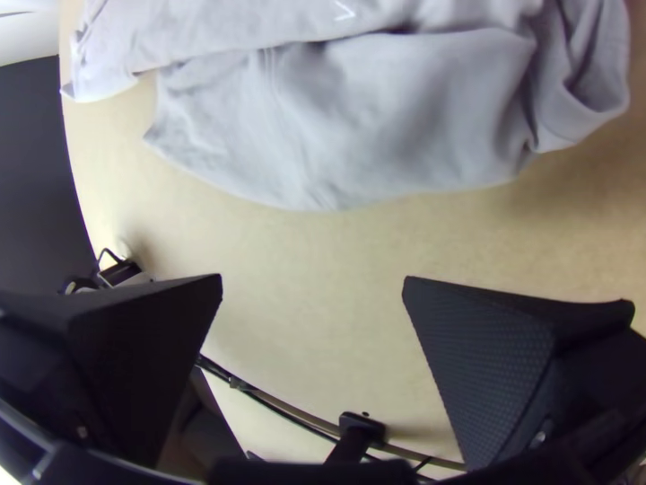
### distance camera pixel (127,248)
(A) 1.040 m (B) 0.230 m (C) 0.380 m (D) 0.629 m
C

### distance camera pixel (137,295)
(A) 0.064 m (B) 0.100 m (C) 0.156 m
A

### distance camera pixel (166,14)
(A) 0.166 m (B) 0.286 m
A

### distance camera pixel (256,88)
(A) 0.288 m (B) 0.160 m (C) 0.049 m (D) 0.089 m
B

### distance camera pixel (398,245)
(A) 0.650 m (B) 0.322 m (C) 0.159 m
C

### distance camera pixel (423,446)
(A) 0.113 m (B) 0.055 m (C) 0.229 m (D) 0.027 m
C

